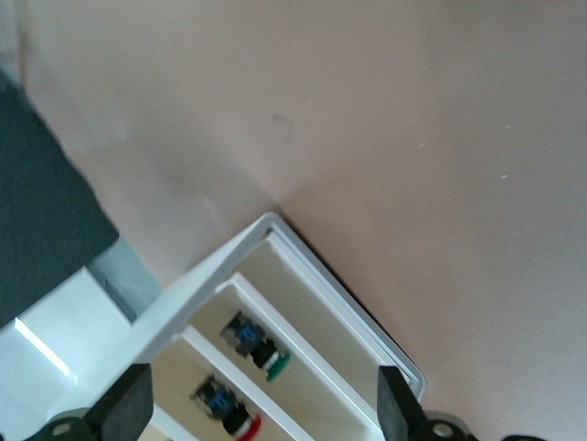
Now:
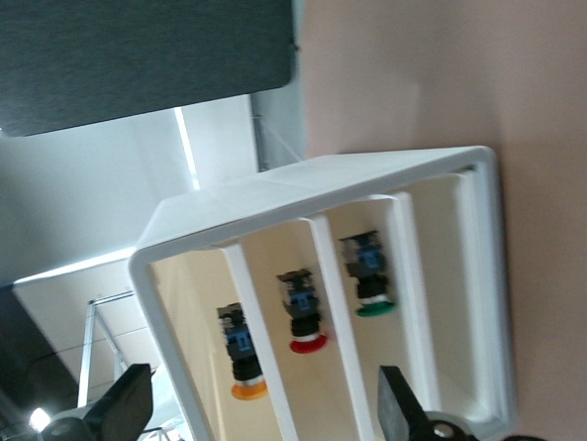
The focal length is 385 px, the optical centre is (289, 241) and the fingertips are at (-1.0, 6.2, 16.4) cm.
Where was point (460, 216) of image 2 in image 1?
[287, 263]
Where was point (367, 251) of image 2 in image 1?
[243, 329]
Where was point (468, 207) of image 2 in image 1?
[287, 255]
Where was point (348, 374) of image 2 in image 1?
[294, 435]
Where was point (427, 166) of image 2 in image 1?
[239, 247]
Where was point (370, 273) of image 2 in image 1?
[256, 343]
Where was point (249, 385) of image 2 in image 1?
out of view
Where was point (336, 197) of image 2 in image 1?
[189, 306]
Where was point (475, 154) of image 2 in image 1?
[266, 220]
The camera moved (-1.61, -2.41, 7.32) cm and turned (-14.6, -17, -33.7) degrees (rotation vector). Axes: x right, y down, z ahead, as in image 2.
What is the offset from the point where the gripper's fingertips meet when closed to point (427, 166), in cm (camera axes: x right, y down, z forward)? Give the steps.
In image 1: (239, 247)
Lens distortion: small
With the camera's turn undone = (239, 247) rotated by (14.6, 17, 33.7) degrees = (383, 155)
Disparity in x = 383 - 427 = -44 px
Pixels from centre = 383 - 289 = 94 px
Depth = (focal length * move right - pixels from centre * move ahead) / disparity = (385 * (-1.61) - 94 * 7.32) / (-44) = (-619.85 - 688.08) / (-44) = -1307.93 / (-44) = 29.7 cm
Right of the camera = (x - centre x) * depth / focal length = (427 - 289) * 29.7 / 385 = 10.6 cm
Down from the camera = (y - centre y) * depth / focal length = (166 - 241) * 29.7 / 385 = -5.8 cm
From the fingertips = (right, down, depth) - fingertips = (10.6, -5.8, 29.7) - (-1.0, 6.2, 16.4) = (11.6, -12.0, 13.3) cm
Is that point where the fingertips would close? no
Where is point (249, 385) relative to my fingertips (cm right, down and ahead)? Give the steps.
In image 1: out of view, so can't triangulate
Depth ~ 33.1 cm
Right of the camera = (x - centre x) * depth / focal length = (249 - 289) * 33.1 / 385 = -3.4 cm
Down from the camera = (y - centre y) * depth / focal length = (385 - 241) * 33.1 / 385 = 12.4 cm
From the fingertips = (right, down, depth) - fingertips = (-3.4, 12.4, 33.1) - (-1.0, 6.2, 16.4) = (-2.4, 6.2, 16.7) cm
Is that point where the fingertips would close? no
